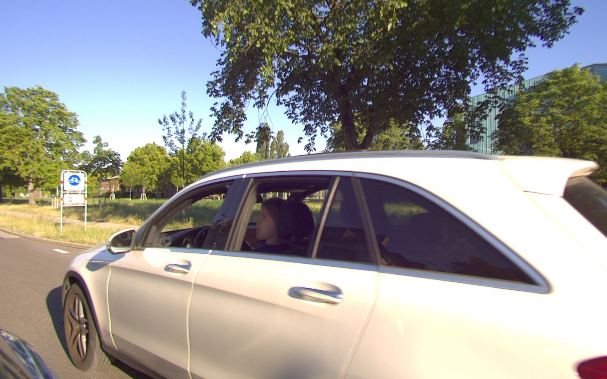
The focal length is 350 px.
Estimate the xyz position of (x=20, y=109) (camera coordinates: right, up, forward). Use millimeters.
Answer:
(-29923, 8280, 36333)

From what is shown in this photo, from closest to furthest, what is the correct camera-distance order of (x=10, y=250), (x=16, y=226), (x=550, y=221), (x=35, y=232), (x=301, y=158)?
1. (x=301, y=158)
2. (x=550, y=221)
3. (x=10, y=250)
4. (x=35, y=232)
5. (x=16, y=226)

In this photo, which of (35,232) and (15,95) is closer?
(35,232)

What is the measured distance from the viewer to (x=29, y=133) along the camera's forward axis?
3320 centimetres

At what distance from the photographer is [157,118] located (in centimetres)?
1587

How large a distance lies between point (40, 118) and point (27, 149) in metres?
3.52

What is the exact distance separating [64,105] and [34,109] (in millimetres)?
2922

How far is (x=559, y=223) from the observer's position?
206 centimetres

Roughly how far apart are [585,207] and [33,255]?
10038mm

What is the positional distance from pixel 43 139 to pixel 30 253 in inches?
1357

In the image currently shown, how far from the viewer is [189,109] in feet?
54.6

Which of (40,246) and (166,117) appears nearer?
(40,246)

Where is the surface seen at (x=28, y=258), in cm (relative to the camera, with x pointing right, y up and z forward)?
(-617, -149, 774)

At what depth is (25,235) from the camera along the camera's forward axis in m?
11.9

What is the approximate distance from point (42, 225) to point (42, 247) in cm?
648

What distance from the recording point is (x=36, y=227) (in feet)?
43.9

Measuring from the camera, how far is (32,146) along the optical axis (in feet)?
109

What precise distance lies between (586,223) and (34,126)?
4668 cm

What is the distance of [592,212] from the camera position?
1989mm

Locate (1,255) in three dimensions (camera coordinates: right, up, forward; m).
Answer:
(-7.08, -1.52, 8.11)

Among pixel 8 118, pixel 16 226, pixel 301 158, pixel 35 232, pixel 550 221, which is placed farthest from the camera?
pixel 8 118

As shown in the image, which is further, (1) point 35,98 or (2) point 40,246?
(1) point 35,98

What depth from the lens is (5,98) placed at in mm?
33963
